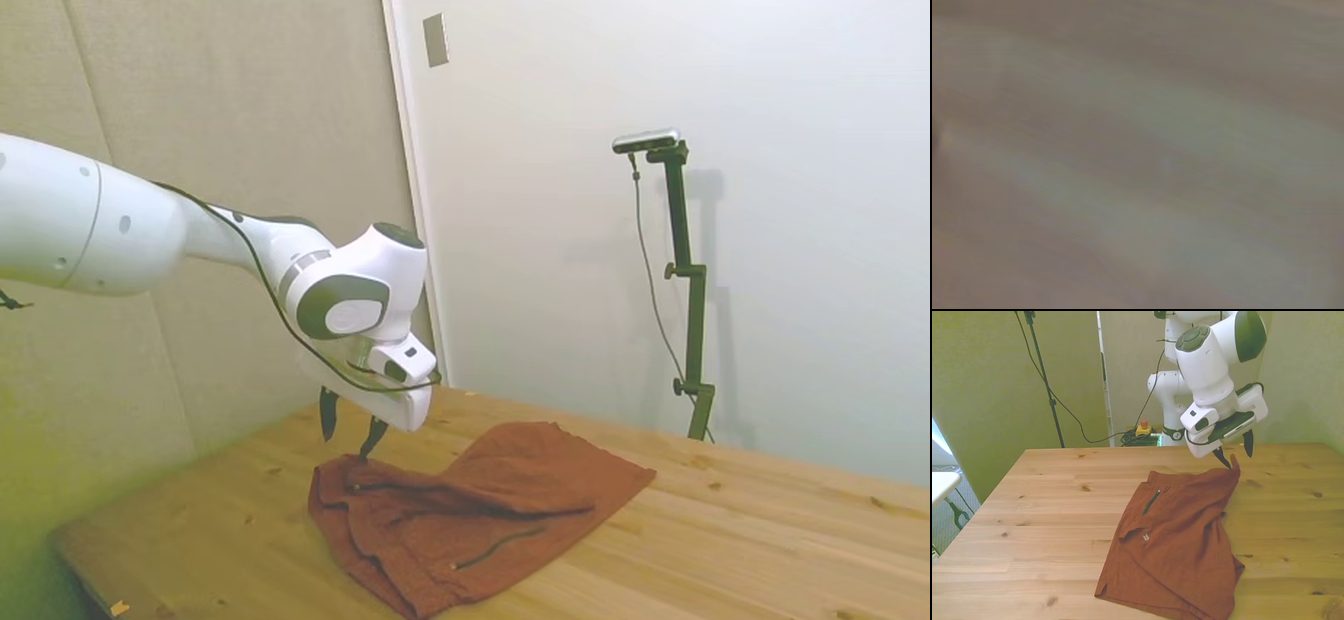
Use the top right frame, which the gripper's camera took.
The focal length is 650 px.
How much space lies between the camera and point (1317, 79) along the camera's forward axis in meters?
0.259

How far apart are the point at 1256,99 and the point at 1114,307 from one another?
112 mm

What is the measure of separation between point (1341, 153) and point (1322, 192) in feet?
0.056

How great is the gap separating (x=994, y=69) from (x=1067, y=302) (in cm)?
12.3

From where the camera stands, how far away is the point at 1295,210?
0.259 metres

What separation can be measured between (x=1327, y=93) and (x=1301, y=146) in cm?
2.3

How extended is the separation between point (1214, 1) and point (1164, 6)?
24mm

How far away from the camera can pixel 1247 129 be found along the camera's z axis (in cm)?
27.1

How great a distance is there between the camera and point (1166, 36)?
0.956ft

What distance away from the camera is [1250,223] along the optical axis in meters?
0.267

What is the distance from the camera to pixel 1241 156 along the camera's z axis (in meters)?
0.271

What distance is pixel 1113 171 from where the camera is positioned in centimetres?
30.0

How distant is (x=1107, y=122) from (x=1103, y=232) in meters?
0.051

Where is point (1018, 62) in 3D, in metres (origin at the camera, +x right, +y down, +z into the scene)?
(-0.060, -0.047, 0.329)

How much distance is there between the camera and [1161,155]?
0.947ft

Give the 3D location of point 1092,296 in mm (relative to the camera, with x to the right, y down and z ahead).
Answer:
(-21, 66, 303)

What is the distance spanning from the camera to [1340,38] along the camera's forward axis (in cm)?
25.6

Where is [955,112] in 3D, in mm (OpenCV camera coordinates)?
(-96, -22, 347)
